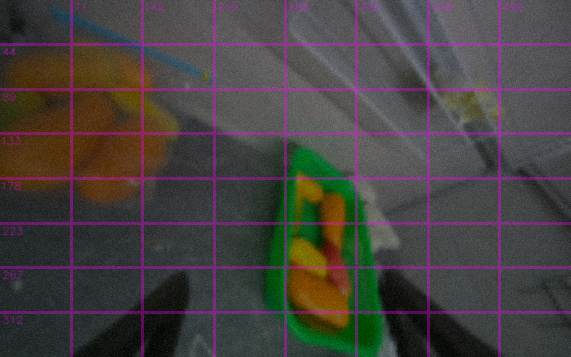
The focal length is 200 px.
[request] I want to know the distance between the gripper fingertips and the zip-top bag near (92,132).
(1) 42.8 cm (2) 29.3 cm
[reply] (2) 29.3 cm
